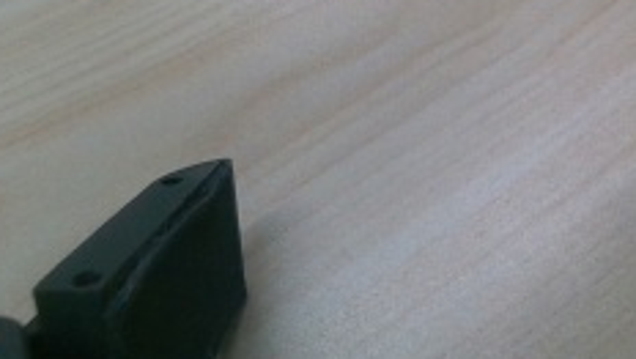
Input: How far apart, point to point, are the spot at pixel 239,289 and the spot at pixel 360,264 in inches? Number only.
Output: 0.8
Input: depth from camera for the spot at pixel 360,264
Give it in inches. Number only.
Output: 4.1
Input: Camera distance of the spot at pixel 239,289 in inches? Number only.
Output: 4.1
